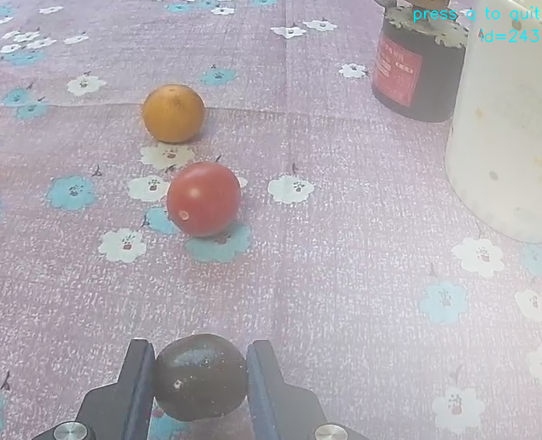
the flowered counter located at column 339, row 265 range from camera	0.171 m
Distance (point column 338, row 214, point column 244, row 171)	0.049 m
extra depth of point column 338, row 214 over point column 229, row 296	0.032 m
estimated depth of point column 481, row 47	0.155 m
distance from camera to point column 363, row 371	0.142 m
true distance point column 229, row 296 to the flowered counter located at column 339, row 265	0.046 m
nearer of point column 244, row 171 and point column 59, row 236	point column 59, row 236
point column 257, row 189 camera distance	0.198 m
